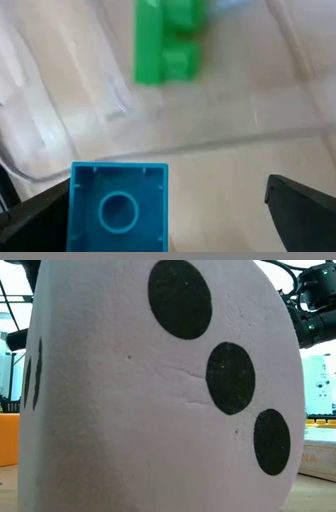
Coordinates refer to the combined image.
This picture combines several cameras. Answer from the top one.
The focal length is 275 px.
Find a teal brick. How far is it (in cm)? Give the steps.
Pixel: (119, 212)
Opposite edges: (68, 213), (168, 213)
Apparent size = 168 - 68 = 100 px
Real size ≈ 3.0 cm
Depth = focal length · real size / apparent size = 275 · 3.0 / 100 = 8.2 cm
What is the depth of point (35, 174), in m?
0.318
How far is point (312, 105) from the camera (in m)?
0.163
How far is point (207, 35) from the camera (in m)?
0.180
